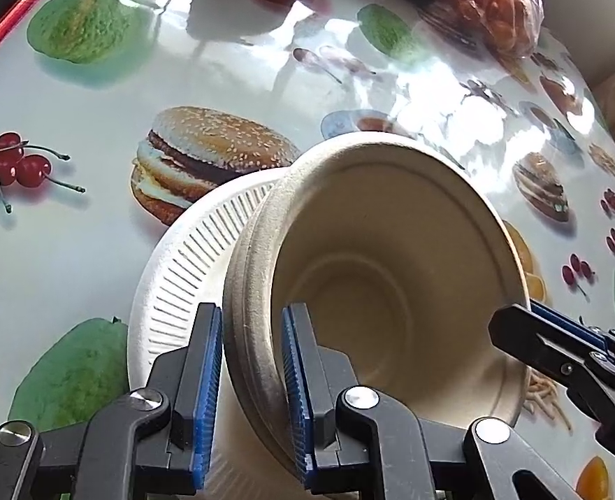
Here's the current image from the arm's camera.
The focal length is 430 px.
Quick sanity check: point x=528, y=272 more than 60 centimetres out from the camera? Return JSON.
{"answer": false}
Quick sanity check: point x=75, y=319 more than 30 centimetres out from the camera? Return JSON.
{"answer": false}
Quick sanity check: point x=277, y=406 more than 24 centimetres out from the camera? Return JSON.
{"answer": false}
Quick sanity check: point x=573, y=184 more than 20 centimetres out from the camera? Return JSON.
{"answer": true}
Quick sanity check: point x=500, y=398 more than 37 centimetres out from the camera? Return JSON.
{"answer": false}
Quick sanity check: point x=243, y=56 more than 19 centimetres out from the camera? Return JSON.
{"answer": true}
